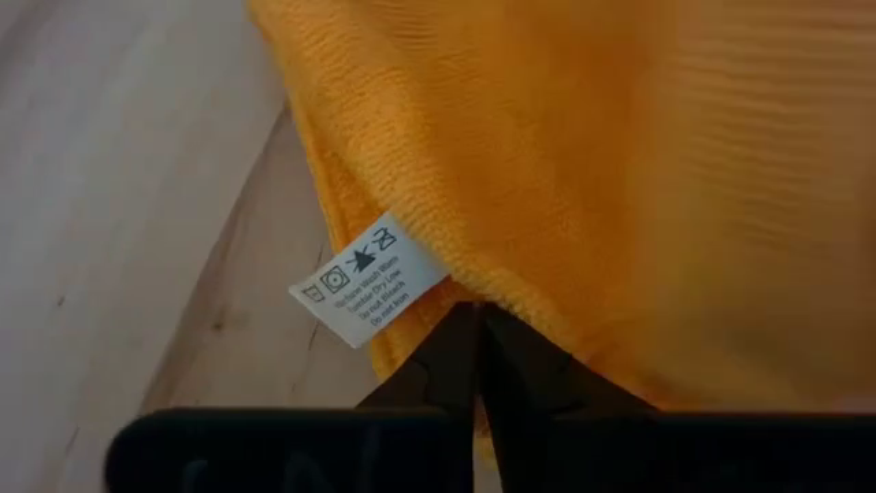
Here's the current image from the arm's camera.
The longest visible dimension of the white care label is 28 mm.
Judging by eye, the white care label is 101 mm from the camera.
In reality, the white care label is 19 mm wide.
